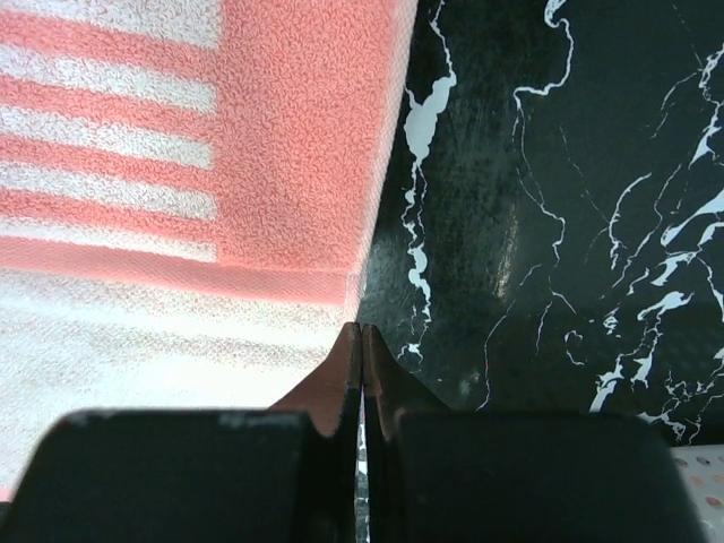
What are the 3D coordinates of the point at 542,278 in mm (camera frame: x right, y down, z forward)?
(73, 1, 183)

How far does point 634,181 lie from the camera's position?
163 mm

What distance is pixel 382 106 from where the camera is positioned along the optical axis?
14.1 cm

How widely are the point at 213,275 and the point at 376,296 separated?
0.212 ft

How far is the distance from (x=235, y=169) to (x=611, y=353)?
0.600 ft

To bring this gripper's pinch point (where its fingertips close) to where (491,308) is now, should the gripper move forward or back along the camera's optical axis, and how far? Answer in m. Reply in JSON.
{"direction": "forward", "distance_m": 0.040}

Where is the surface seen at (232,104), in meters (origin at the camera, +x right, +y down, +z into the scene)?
(-0.041, -0.053, 0.136)

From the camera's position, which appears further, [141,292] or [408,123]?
[141,292]

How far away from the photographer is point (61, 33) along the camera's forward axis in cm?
12.4

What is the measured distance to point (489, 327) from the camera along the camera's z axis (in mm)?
194

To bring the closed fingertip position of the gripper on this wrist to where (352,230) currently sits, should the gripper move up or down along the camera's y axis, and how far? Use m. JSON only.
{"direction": "up", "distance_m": 0.036}

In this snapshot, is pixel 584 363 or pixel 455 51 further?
pixel 584 363

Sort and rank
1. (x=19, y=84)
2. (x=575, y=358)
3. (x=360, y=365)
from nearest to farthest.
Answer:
(x=360, y=365) → (x=19, y=84) → (x=575, y=358)

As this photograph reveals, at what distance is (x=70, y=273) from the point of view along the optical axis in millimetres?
165

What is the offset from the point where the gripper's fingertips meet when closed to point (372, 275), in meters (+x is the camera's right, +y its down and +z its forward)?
(0.004, -0.020, 0.029)

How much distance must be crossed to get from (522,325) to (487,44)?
11.4 centimetres

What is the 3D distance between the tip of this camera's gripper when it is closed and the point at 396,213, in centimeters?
4.8

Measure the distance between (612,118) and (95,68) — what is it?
0.542ft

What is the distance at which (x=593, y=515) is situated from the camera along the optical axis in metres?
0.03

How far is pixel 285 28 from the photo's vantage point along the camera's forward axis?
0.416ft

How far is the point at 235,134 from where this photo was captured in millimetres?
141

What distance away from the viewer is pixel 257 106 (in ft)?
0.45

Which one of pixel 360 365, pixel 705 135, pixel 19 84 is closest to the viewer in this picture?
pixel 360 365

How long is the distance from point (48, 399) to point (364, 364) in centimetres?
17.2

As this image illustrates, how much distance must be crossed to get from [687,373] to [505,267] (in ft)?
0.39

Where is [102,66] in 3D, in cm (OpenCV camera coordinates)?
(-7.7, -6.1, 12.8)

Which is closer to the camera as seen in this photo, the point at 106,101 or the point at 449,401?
the point at 106,101
